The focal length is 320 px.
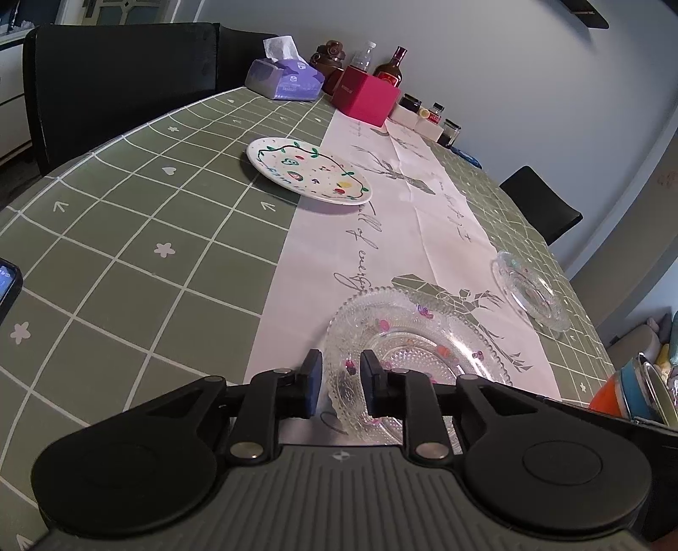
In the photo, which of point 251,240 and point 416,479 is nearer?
point 416,479

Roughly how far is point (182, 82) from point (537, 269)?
2.288ft

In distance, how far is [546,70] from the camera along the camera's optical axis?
2.699 ft

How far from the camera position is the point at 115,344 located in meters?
0.12

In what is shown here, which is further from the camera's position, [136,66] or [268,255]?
[136,66]

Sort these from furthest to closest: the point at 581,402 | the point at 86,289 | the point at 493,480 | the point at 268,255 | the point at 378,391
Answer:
the point at 581,402
the point at 268,255
the point at 86,289
the point at 378,391
the point at 493,480

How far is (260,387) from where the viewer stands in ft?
0.30

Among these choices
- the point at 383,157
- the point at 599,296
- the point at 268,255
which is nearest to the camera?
the point at 268,255

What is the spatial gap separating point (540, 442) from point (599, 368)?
46.7 centimetres

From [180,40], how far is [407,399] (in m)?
0.56

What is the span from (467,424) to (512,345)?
23.7 centimetres

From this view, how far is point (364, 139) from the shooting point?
0.57 m

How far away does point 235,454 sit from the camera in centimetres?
5.8

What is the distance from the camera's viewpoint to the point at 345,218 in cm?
30.6

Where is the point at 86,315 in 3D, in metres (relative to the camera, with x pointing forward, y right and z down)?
(0.125, -0.131, 0.017)

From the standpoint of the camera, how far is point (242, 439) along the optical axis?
0.209ft

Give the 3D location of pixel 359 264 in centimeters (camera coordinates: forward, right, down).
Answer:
(25.9, 1.6, -1.5)

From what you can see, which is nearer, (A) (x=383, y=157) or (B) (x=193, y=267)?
(B) (x=193, y=267)

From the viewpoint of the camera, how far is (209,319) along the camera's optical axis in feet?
0.53

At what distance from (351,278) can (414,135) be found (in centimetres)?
83.0

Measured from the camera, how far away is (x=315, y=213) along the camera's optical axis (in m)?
0.29

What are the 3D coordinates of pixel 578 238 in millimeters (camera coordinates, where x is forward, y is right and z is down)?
(1285, 1231, -230)

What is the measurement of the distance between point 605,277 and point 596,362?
246.2cm
